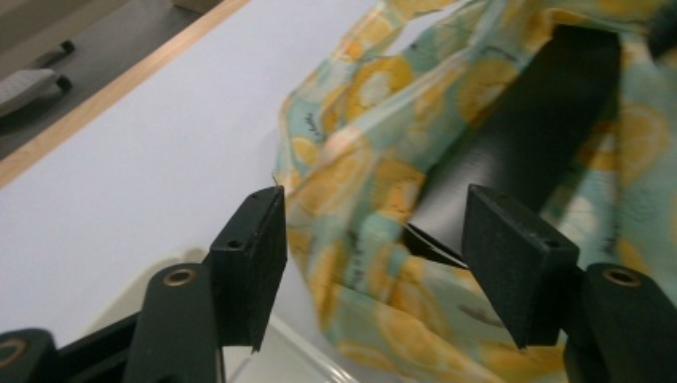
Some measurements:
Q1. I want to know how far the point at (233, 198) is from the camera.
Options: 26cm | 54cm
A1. 26cm

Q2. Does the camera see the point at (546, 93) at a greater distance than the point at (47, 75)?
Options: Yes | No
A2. No

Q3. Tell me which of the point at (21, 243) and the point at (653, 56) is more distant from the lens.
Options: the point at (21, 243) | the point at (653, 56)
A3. the point at (21, 243)

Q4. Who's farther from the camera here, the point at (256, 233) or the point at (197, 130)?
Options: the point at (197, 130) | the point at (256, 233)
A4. the point at (197, 130)

